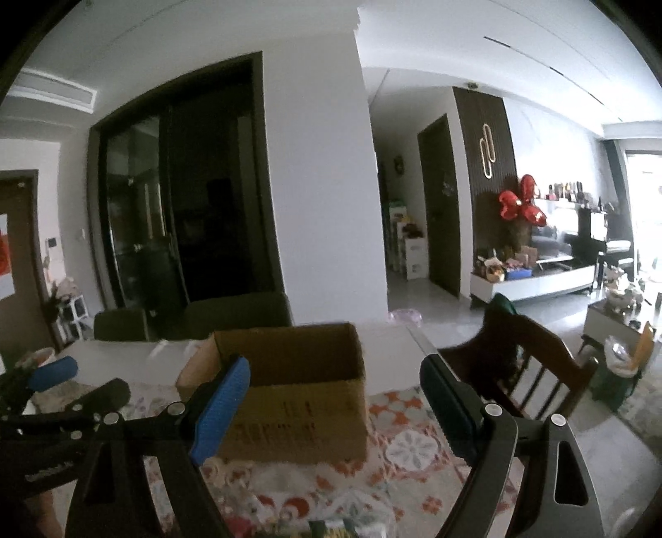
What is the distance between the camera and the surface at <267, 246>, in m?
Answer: Estimated at 1.40 meters.
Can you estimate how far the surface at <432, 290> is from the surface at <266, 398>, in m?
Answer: Estimated: 3.10 meters.
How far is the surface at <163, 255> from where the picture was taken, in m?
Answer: Roughly 1.47 meters from the viewpoint.
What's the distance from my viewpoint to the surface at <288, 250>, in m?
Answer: Maybe 1.39 meters.
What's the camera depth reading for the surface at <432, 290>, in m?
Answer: Depth: 3.06 meters.
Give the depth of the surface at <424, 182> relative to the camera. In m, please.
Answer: 3.17 meters.
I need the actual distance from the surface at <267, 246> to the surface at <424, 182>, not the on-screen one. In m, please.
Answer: Around 2.68 meters, point to point.
